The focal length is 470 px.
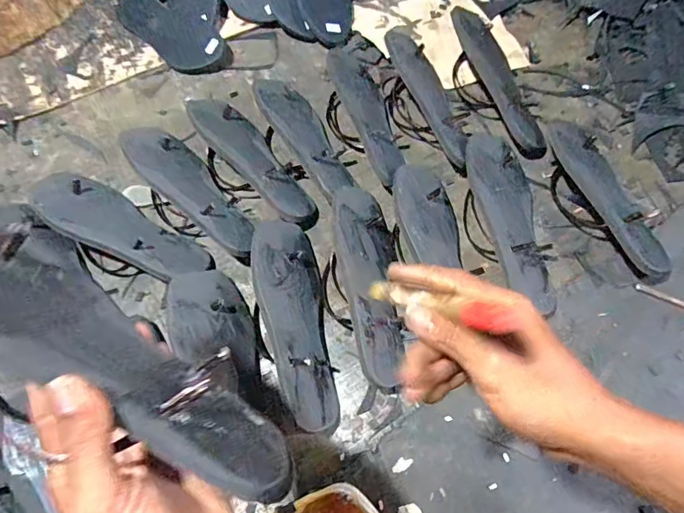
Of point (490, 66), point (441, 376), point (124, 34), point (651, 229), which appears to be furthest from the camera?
point (124, 34)

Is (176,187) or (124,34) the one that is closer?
(176,187)

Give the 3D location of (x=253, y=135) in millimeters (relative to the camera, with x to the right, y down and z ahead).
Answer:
(-127, -176, 691)

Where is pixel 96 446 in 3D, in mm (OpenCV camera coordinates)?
(-113, 88, 224)

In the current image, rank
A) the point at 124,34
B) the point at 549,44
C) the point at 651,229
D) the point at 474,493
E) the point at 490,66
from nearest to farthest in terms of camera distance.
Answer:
1. the point at 474,493
2. the point at 651,229
3. the point at 490,66
4. the point at 549,44
5. the point at 124,34

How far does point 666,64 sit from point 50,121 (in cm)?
93.8

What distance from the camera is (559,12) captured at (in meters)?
0.74

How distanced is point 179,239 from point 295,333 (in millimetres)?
217

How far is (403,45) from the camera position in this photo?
681 mm

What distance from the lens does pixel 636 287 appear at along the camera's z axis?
556 millimetres

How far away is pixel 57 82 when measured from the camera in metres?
0.78

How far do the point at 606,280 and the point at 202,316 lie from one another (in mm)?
495

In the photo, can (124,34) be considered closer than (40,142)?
No

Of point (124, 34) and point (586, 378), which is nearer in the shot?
point (586, 378)

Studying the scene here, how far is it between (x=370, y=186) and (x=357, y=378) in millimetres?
271

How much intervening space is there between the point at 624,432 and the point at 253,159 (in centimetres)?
53.2

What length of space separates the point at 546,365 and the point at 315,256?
0.40 m

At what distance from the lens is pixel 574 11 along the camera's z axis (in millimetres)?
734

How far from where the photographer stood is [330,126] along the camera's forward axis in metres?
0.71

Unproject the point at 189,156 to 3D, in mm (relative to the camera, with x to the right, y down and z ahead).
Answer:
(-216, -143, 684)

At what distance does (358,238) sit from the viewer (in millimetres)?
571

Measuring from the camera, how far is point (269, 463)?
277mm

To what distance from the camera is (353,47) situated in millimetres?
762
